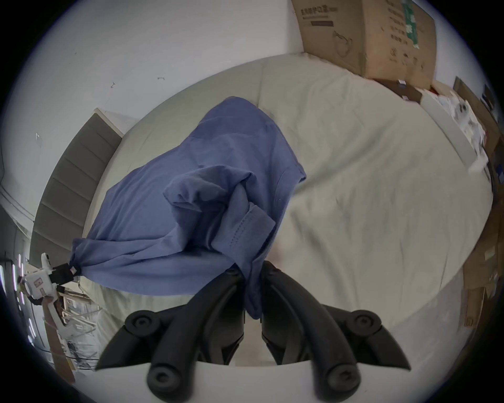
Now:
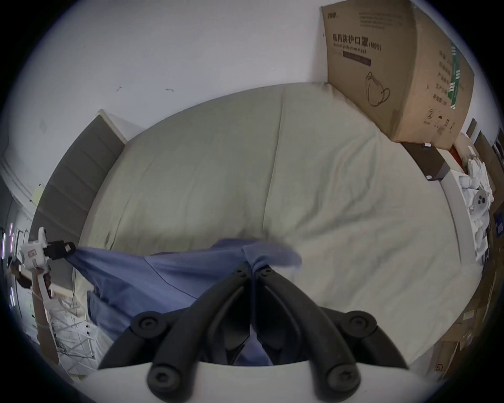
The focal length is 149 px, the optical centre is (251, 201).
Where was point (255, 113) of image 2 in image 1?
[240, 78]
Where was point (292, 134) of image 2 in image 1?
[273, 81]
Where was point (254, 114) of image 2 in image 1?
[239, 78]
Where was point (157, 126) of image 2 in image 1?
[151, 112]
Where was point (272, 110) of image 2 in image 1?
[254, 73]
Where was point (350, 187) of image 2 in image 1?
[328, 100]
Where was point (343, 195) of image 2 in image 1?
[322, 104]
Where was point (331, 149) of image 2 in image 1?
[307, 84]
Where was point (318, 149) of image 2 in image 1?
[296, 85]
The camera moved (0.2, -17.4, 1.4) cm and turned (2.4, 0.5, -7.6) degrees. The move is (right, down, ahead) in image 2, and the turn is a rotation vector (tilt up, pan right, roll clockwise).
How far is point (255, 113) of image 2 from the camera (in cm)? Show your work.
Same point in image 1: (240, 78)
Lens distortion: too large to triangulate
Depth by eye ~ 49.3 cm
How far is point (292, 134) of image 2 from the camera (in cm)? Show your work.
Same point in image 1: (273, 81)
Lens distortion: too large to triangulate
Depth by eye ~ 38.6 cm
